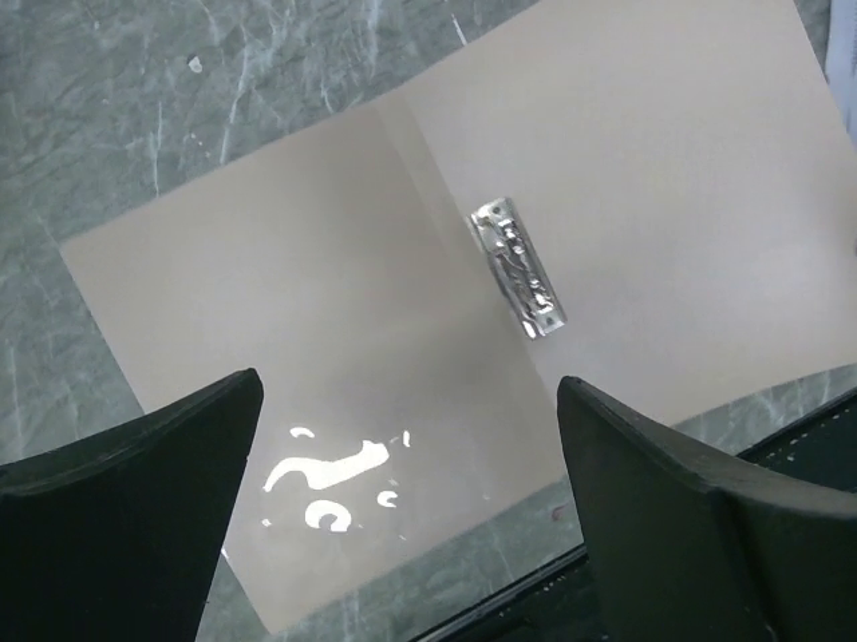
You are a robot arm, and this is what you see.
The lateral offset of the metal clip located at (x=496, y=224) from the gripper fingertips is 53 millimetres right.
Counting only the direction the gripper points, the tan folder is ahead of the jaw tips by 279 millimetres.
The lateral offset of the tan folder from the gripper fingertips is 183 millimetres right.
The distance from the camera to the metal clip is 381 millimetres.
